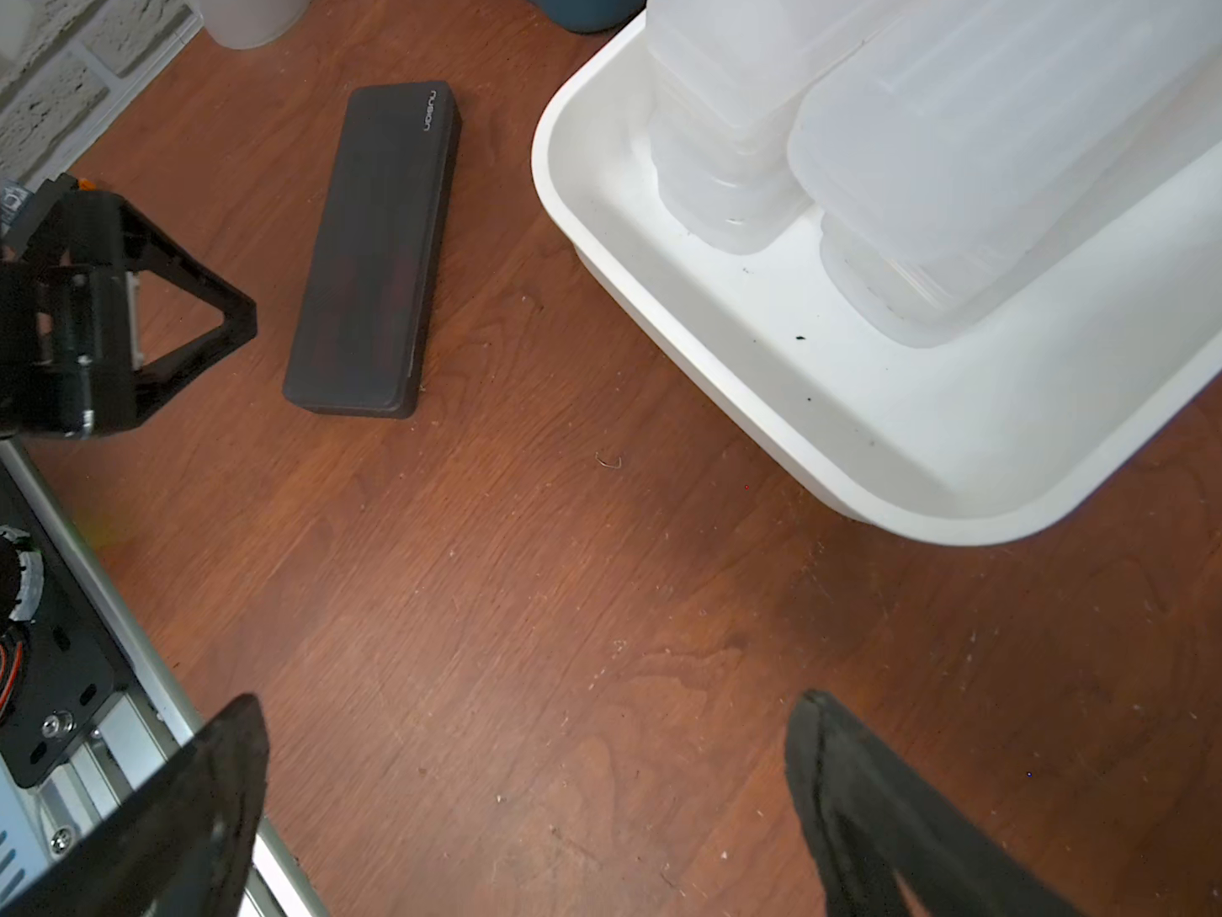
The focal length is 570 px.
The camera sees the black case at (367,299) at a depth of 32.4 centimeters.
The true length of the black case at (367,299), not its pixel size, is 19.8 centimeters.
